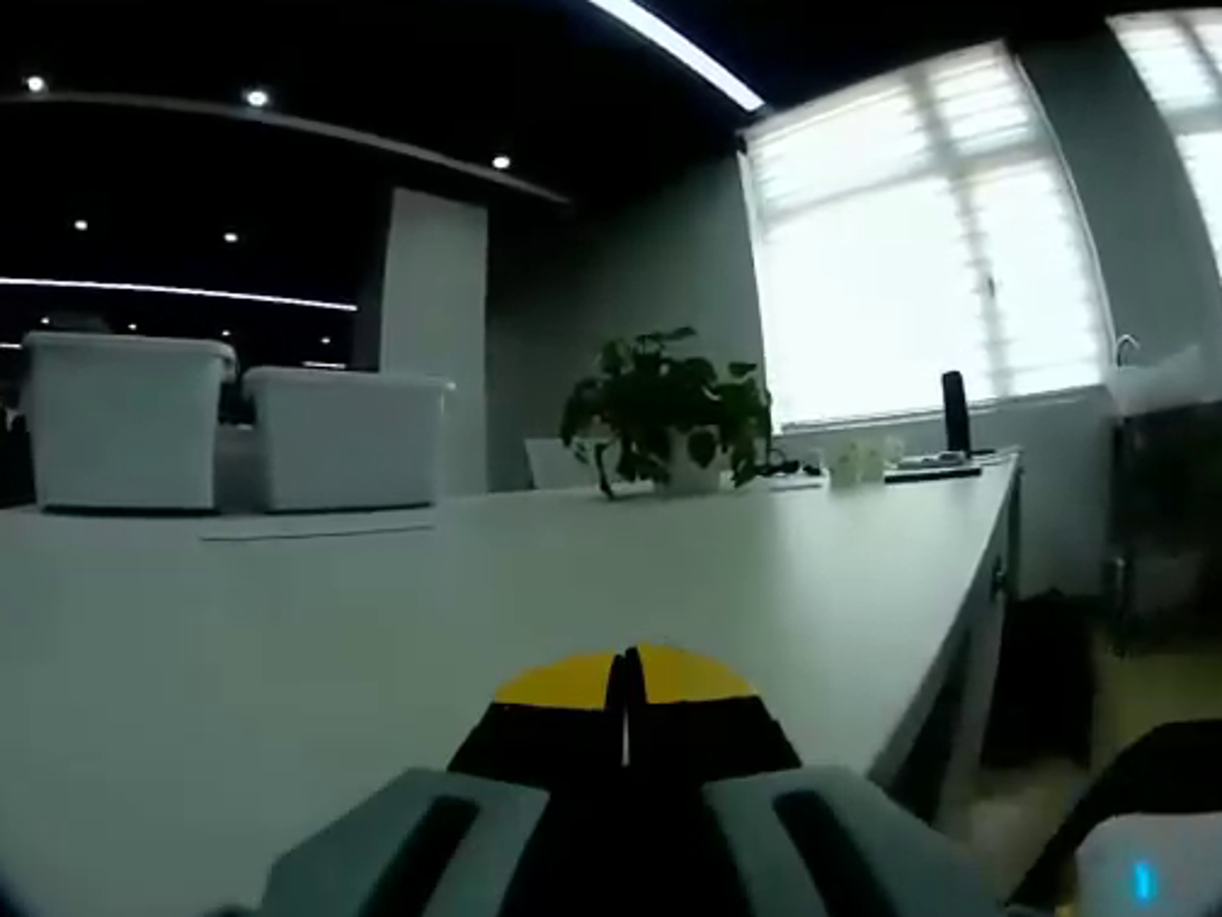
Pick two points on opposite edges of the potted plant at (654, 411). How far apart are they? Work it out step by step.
Actual size: about 39.4 cm
Edges: (564, 416), (770, 405)
Apparent size = sqrt((770 - 564)^2 + (416 - 405)^2) = 206 px
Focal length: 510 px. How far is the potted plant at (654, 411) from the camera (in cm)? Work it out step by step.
Depth = focal length * actual size / apparent size = 510 * 39.4 / 206 = 97.5 cm
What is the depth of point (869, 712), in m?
0.107
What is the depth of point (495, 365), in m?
4.274
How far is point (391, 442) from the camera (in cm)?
84.7
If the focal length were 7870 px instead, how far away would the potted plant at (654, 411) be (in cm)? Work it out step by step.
Depth = focal length * actual size / apparent size = 7870 * 39.4 / 206 = 1505.2 cm
